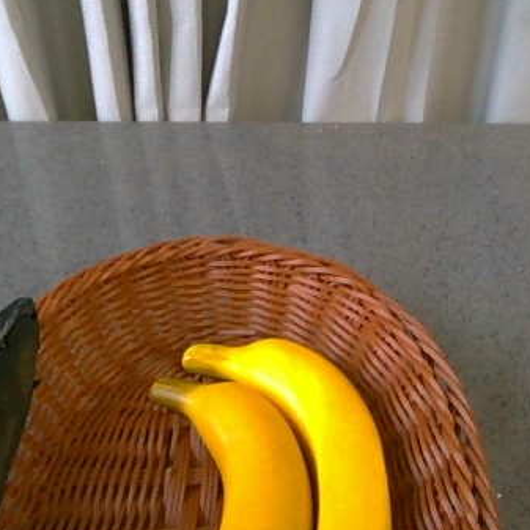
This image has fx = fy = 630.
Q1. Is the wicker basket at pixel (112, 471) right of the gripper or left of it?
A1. Left

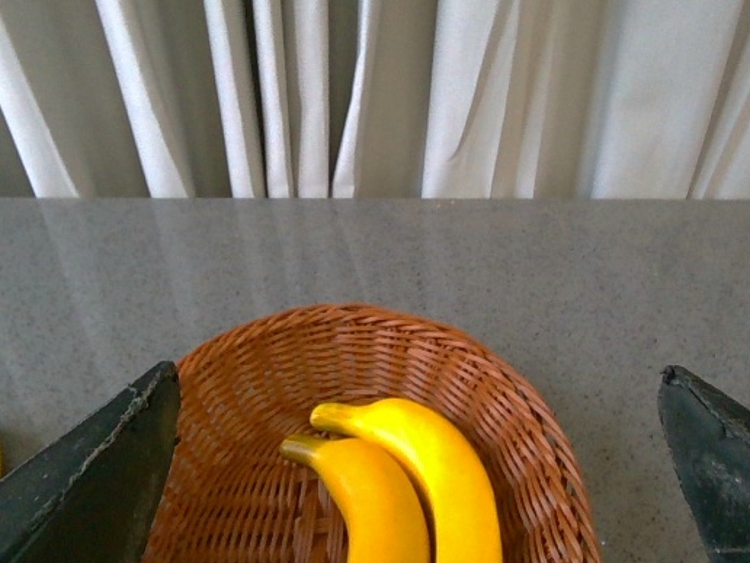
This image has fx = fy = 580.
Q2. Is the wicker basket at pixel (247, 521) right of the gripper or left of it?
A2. Left

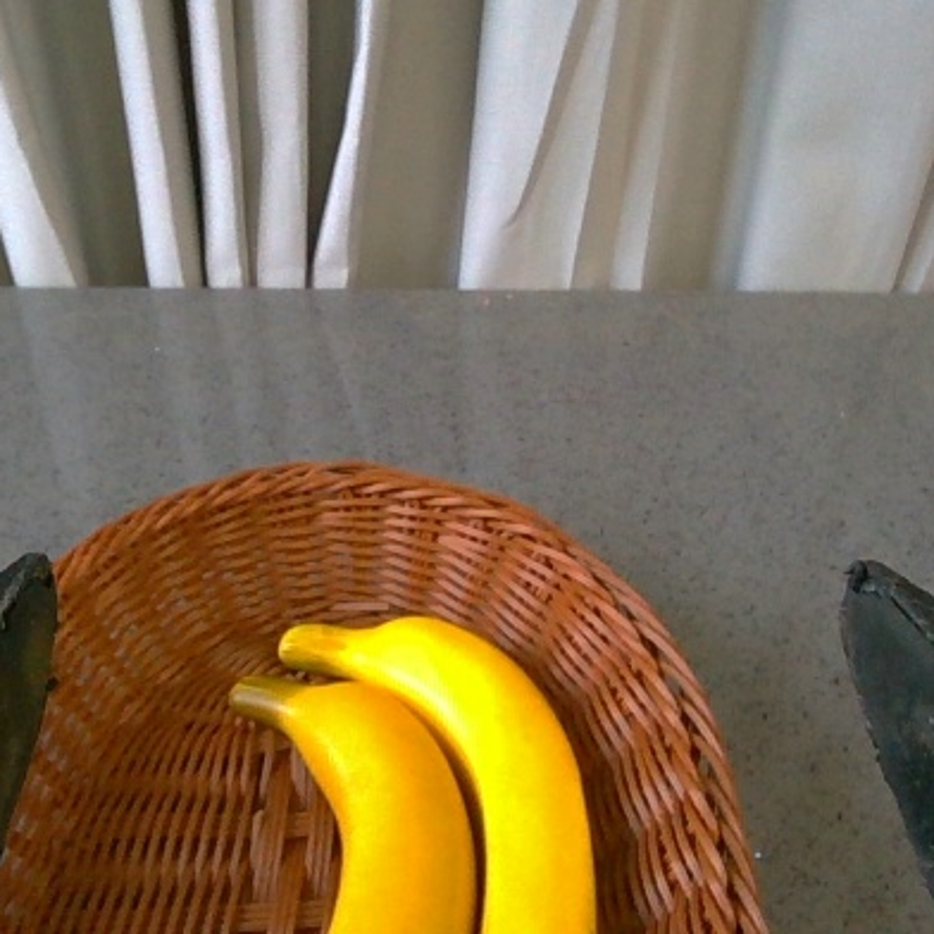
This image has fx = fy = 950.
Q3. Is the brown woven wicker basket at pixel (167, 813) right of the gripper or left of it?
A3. Left

